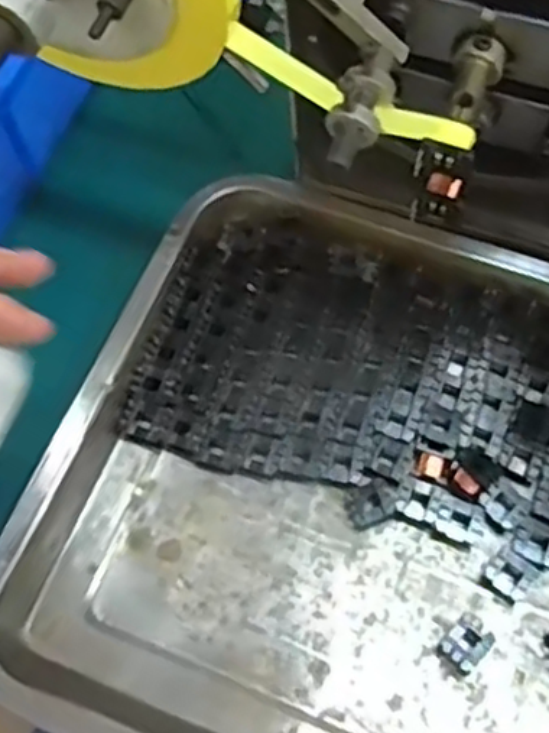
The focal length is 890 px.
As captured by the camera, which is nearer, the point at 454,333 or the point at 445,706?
the point at 445,706

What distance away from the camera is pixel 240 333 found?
1.530 feet

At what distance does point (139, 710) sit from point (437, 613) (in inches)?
5.53

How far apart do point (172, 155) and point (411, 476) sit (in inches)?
9.31

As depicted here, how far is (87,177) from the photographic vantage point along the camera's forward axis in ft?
1.69

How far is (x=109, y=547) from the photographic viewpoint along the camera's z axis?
450 millimetres

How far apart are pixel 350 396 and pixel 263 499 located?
2.61 inches

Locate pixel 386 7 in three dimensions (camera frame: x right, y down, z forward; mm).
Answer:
(43, -139, 329)

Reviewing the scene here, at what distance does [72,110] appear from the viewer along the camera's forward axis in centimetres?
54.3

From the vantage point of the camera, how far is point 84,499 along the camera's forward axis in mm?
456

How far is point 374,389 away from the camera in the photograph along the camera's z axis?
457 mm

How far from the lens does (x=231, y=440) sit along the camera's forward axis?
449mm

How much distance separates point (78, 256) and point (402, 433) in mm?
211

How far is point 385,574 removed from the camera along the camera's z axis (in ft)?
1.45

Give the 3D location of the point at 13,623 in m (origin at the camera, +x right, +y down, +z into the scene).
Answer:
(-0.117, 0.114, 0.429)

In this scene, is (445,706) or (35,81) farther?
(35,81)

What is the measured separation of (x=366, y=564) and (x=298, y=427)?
0.238 ft

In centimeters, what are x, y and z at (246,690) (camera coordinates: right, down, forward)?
(-1.2, 14.2, 42.5)

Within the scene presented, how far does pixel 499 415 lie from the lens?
0.45 meters

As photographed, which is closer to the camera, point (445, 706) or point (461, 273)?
point (445, 706)

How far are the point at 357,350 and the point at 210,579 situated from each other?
13.2 centimetres
